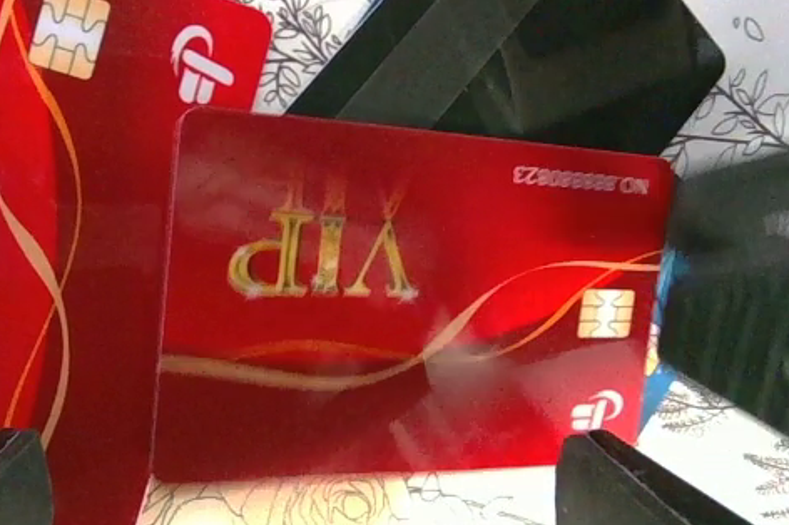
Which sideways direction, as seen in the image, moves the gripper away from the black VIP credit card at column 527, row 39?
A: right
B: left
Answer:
B
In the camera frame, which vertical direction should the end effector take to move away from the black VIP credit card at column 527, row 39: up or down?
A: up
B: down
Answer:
B
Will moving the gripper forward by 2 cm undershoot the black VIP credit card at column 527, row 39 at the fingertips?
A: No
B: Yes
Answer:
B
